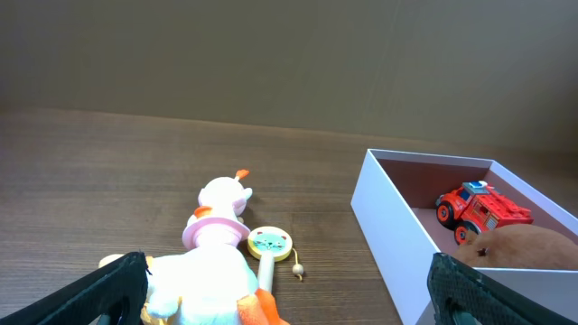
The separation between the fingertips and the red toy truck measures 13.9 inches.
